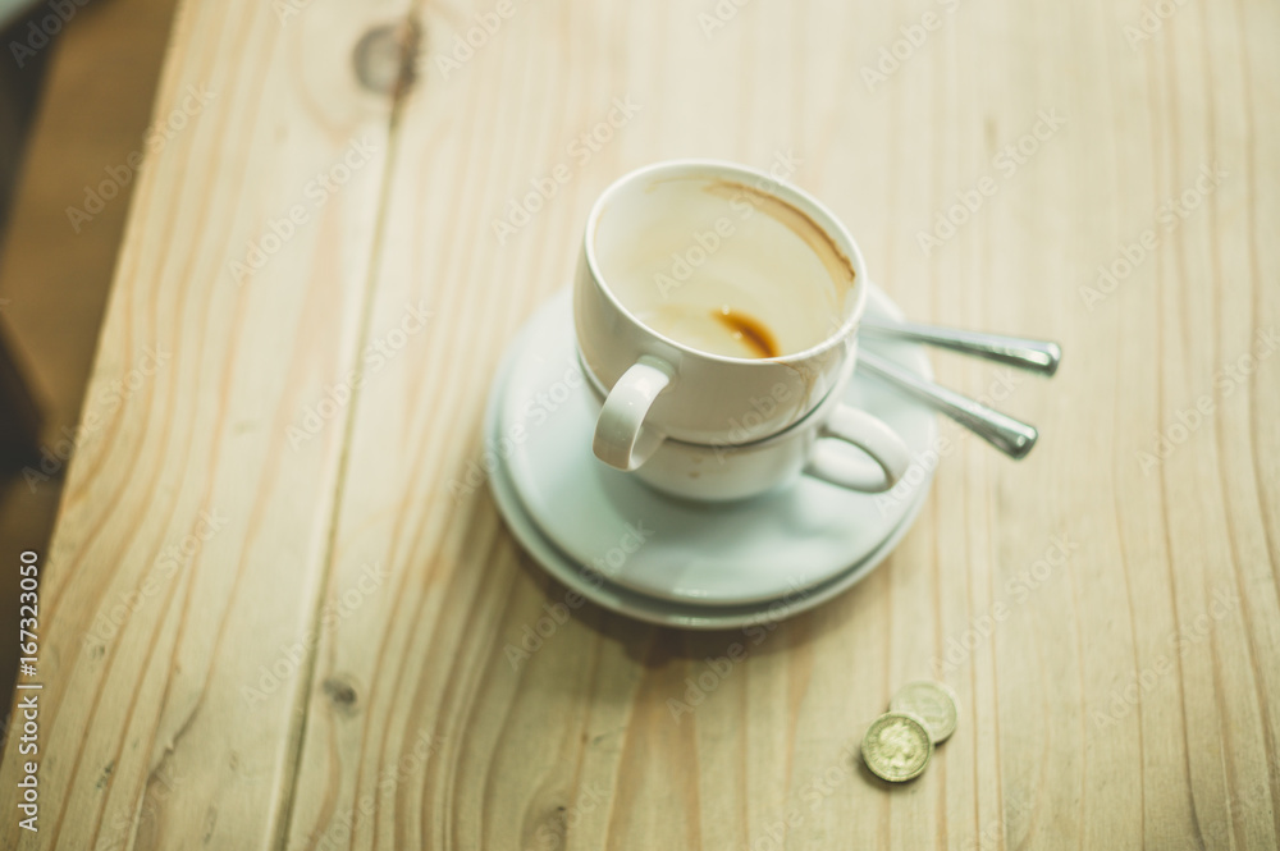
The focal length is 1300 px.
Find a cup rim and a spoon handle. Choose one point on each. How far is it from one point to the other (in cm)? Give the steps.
Cup rim: at (767, 188), depth: about 43.0 cm
Spoon handle: at (974, 343), depth: about 46.3 cm
Offset across the image: about 9.1 cm
Depth offset = 46.3 - 43.0 = 3.3 cm
Straight-line distance = sqrt(offset across the image^2 + depth offset^2) = sqrt(9.1^2 + 3.3^2) = 9.7 cm
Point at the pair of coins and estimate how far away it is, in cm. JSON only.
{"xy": [910, 731], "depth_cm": 43.4}
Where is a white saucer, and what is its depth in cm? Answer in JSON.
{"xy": [677, 534], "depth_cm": 44.1}
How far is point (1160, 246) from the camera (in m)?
0.534
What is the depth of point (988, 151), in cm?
55.3
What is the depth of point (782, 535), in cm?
44.2
